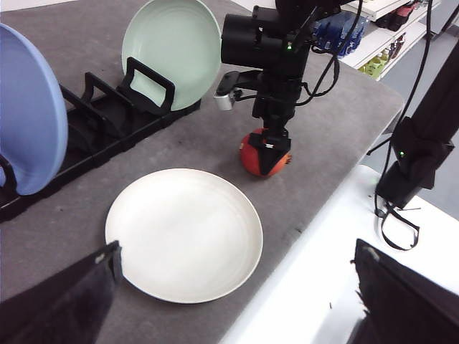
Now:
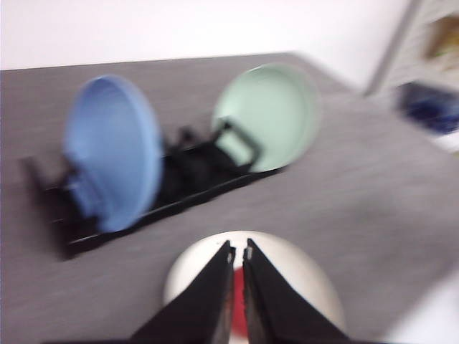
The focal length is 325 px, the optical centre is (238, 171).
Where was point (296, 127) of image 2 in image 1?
[205, 60]
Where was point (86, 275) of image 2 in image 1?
[18, 239]
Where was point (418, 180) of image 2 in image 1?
[324, 96]
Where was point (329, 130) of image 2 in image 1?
hidden
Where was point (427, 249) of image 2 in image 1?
[334, 155]
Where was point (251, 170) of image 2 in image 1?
[169, 110]
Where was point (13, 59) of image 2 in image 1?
out of view
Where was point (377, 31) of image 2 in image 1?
out of view
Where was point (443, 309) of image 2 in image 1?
[351, 199]
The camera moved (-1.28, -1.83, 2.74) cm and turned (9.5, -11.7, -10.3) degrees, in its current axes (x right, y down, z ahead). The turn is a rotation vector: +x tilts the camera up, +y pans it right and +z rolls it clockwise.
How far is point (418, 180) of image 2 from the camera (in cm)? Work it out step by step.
Match in image 1: (324, 96)
Lens distortion: small
Corrected for the turn = (324, 96) rotated by (-9.5, 11.7, 10.3) degrees = (406, 171)
Disparity in x = 406 - 418 = -12 px
Pixels from centre = 406 - 238 = 168 px
Depth = (focal length × move right - pixels from centre × move ahead) / disparity = (325 × (-1.28) - 168 × 2.74) / (-12) = (-416 - 460.32) / (-12) = -876.32 / (-12) = 73.0 cm
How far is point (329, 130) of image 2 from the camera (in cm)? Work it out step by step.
Match in image 1: hidden, so can't triangulate
Depth ≈ 79.7 cm
